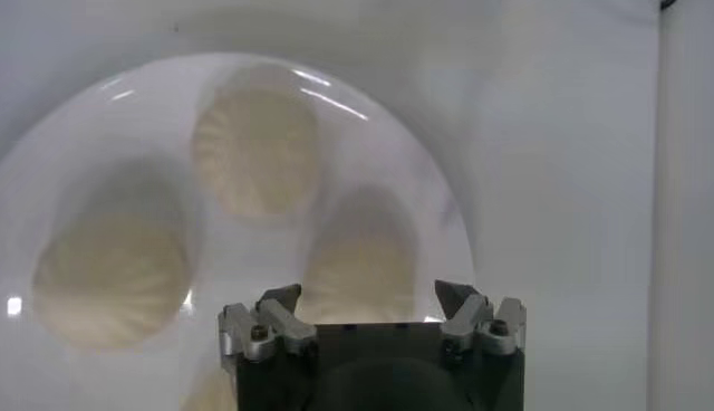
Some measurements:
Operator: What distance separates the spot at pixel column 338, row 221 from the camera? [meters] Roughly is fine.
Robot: 0.26m
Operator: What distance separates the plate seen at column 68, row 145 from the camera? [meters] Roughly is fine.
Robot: 0.22m
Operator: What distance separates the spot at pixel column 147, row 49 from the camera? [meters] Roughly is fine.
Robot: 0.25m
